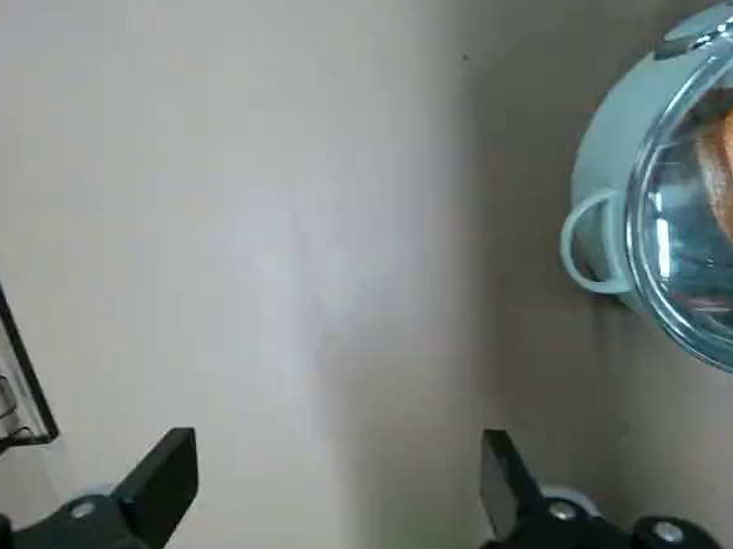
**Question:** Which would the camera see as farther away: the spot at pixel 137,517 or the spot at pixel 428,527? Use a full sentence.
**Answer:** Of the spot at pixel 137,517 and the spot at pixel 428,527, the camera is farther from the spot at pixel 428,527.

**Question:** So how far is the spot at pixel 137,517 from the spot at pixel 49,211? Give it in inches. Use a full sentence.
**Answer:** The actual distance between the spot at pixel 137,517 and the spot at pixel 49,211 is close to 19.8 in.

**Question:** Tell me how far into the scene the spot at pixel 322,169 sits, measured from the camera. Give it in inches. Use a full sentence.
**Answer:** The camera's distance to the spot at pixel 322,169 comes out to 18.0 in.

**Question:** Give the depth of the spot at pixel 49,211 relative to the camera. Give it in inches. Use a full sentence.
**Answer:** The camera's distance to the spot at pixel 49,211 comes out to 19.9 in.

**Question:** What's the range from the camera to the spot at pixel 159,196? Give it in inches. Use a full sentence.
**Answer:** The distance from the camera to the spot at pixel 159,196 is 19.1 in.

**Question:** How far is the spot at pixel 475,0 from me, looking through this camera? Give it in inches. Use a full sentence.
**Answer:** In camera coordinates, the spot at pixel 475,0 has a depth of 15.8 in.

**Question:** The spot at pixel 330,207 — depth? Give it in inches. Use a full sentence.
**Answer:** From the viewpoint of this photo, the spot at pixel 330,207 is 18.3 in away.

